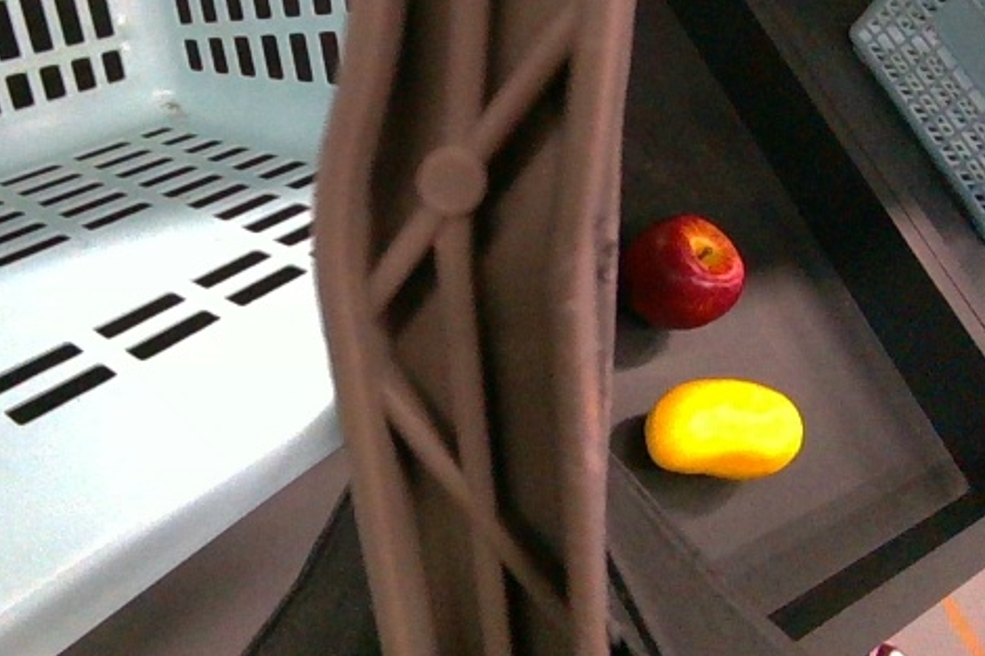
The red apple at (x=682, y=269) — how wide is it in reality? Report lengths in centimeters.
8.4 centimeters
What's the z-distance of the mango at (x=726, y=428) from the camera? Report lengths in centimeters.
51.7 centimeters
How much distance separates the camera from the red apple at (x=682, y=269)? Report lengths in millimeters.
566 millimeters
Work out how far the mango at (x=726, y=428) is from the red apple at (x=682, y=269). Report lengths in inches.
4.3 inches
